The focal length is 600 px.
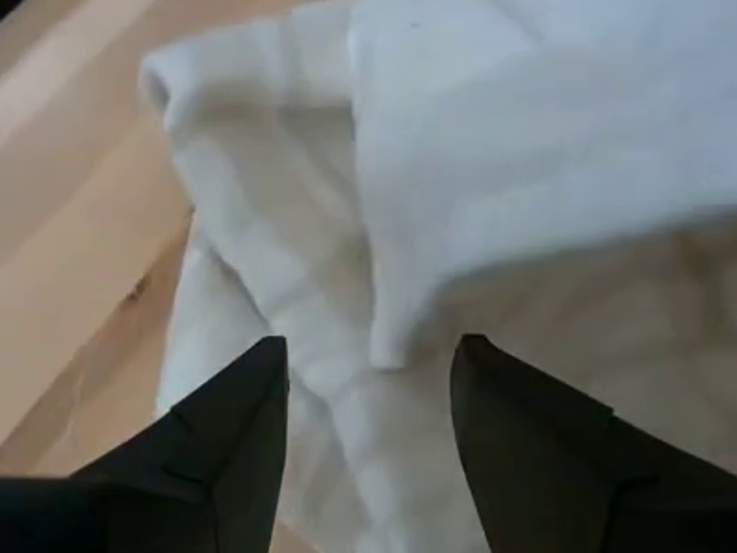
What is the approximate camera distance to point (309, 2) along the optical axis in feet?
0.834

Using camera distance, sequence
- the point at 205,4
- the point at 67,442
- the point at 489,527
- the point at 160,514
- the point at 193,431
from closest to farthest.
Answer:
the point at 160,514 < the point at 193,431 < the point at 489,527 < the point at 67,442 < the point at 205,4

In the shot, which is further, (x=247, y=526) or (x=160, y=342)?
(x=160, y=342)

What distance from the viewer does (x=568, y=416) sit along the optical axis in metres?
0.076

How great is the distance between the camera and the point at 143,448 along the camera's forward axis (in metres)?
0.062

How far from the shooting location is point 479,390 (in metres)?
0.090

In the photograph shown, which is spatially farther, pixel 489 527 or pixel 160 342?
pixel 160 342

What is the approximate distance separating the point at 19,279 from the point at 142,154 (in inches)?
2.50

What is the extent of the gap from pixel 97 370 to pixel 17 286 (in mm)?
44

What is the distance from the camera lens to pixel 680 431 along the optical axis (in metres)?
0.179

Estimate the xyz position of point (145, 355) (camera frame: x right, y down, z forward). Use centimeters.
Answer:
(-7.2, 2.6, 18.8)

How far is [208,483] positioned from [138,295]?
15.3cm

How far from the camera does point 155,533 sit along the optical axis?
0.041m

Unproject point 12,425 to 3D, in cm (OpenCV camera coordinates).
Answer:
(-11.2, 4.7, 17.6)

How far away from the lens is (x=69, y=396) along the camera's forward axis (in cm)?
18.1

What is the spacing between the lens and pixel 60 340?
0.188 metres

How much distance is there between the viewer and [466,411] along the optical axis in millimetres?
95

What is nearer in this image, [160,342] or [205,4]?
[160,342]

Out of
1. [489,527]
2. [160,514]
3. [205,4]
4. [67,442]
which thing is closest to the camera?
[160,514]

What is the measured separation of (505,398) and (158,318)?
0.465 feet

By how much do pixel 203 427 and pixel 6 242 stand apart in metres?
0.176

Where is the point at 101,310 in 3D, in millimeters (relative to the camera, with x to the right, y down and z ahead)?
(-90, 12, 193)
